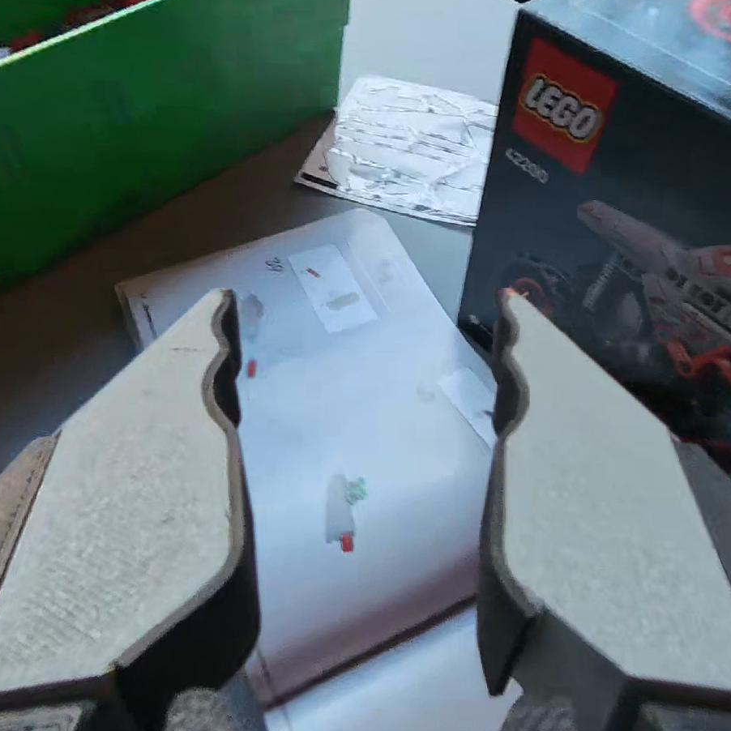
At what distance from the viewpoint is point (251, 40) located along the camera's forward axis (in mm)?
299

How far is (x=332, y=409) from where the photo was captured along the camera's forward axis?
255 mm

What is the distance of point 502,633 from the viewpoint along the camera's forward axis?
0.242 feet

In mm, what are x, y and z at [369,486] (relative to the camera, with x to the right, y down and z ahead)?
(2, 42, 227)

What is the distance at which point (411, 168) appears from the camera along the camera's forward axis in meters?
0.353

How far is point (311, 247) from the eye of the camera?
318mm

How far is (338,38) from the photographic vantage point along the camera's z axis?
342 millimetres

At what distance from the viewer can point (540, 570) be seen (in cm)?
7.3

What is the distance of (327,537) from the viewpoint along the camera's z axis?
0.214 metres

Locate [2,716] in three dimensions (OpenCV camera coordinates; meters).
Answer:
(-0.033, 0.032, 0.060)

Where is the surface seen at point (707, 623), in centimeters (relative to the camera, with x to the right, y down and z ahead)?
(3.6, 2.7, 6.8)

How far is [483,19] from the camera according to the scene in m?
0.443
